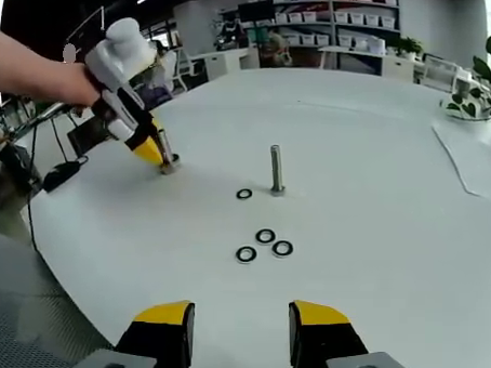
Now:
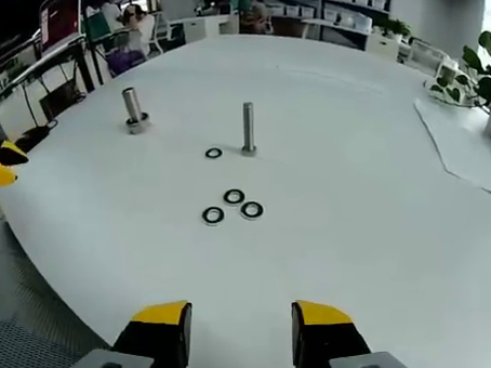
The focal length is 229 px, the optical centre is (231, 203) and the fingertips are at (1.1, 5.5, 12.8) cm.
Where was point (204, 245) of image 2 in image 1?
[237, 282]
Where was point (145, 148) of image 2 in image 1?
[177, 190]
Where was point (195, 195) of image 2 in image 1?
[227, 235]
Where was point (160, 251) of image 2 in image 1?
[195, 288]
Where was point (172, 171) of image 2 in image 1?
[205, 212]
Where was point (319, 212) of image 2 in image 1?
[346, 247]
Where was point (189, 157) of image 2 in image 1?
[220, 199]
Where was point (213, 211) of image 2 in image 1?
[246, 251]
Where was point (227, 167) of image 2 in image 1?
[258, 207]
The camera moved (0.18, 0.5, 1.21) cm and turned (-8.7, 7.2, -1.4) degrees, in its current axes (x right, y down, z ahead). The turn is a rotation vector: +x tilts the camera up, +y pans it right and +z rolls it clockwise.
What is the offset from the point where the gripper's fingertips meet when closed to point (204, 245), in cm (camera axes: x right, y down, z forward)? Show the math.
In image 1: (237, 282)
Lens distortion: small
With the camera's turn undone = (237, 282) rotated by (8.7, -7.2, 1.4) degrees = (207, 245)
Disparity in x = 207 − 204 = 3 px, too small to triangulate
Depth by eye ≈ 18.2 cm
Right of the camera = (x − centre x) × depth ÷ focal length = (204 − 231) × 18.2 ÷ 229 = -2.1 cm
Down from the camera = (y − centre y) × depth ÷ focal length = (245 − 203) × 18.2 ÷ 229 = 3.3 cm
Offset = (right, down, depth) − fingertips = (-2.1, 3.3, 18.2) − (1.1, 5.5, 12.8) = (-3.2, -2.2, 5.4) cm
Would closing now pinch that exact spot? no
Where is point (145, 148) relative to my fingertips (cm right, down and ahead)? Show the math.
In image 1: (177, 190)
Lens distortion: small
With the camera's turn undone = (177, 190) rotated by (8.7, -7.2, 1.4) degrees = (145, 151)
Disparity in y = 151 − 148 = 3 px, too small to triangulate
Depth by eye ≈ 28.0 cm
Right of the camera ≈ -11.3 cm
Down from the camera ≈ -7.2 cm
Offset = (right, down, depth) − fingertips = (-11.3, -7.2, 28.0) − (1.1, 5.5, 12.8) = (-12.4, -12.7, 15.2) cm
Would closing now pinch that exact spot? no
